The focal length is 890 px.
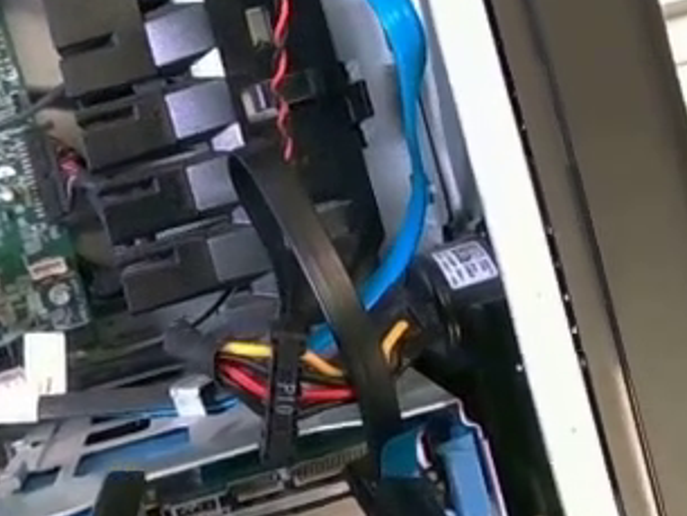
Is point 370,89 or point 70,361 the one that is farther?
point 70,361

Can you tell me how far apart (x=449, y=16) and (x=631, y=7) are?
3.7cm

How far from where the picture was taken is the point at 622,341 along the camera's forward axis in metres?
0.186

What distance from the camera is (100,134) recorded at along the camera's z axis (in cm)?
23.8

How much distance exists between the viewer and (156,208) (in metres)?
0.242

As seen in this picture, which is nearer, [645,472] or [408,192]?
[645,472]

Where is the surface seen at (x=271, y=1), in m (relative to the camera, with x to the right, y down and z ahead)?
(-0.020, -0.069, 0.239)

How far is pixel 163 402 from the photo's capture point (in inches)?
9.69

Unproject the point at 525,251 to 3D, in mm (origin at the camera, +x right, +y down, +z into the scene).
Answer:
(35, -1, 183)

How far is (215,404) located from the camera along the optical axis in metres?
0.240

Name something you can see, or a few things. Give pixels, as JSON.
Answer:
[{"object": "blue data cable", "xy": [404, 34]}, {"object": "black cable", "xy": [345, 316]}]

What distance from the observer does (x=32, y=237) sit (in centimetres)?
30.9

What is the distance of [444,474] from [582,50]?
0.092 metres

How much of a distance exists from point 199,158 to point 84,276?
0.099 metres

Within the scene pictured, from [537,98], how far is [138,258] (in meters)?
0.117

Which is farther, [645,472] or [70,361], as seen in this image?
[70,361]

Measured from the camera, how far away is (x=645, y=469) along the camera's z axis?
0.625ft

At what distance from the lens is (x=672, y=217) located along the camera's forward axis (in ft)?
0.619
